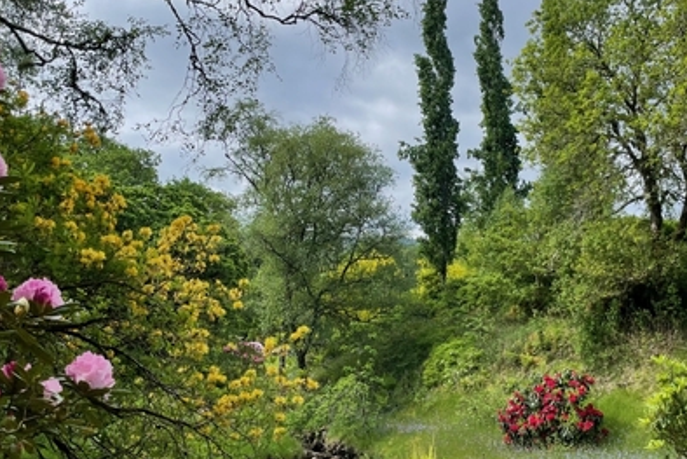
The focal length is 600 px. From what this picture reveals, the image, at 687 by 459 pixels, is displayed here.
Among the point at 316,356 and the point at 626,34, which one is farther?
the point at 316,356

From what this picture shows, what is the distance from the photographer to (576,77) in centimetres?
1586

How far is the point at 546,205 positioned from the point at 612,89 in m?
5.19

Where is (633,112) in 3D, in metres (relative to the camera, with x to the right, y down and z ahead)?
(7.37, -2.97, 14.73)

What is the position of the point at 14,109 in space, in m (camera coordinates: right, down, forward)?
(-2.55, -0.94, 5.00)

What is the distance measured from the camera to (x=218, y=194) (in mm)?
34252

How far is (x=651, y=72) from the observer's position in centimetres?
1399

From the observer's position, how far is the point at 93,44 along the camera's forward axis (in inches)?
221

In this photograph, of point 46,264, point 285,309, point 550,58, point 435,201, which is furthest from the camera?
point 435,201

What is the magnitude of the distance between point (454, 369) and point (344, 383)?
3.78 m

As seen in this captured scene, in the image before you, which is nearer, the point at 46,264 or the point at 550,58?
the point at 46,264

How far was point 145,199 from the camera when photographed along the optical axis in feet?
75.0

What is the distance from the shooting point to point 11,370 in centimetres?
171

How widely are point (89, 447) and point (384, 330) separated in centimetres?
1881

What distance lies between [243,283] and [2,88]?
6022 millimetres

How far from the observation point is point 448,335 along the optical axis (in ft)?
68.2

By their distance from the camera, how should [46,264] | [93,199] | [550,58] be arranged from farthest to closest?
[550,58] → [93,199] → [46,264]

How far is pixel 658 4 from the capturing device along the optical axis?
15.4m

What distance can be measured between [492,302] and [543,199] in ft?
12.6

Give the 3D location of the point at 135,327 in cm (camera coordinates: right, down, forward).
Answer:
(-169, 80, 512)

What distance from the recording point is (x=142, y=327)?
5.05 metres

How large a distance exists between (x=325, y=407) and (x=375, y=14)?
43.3ft
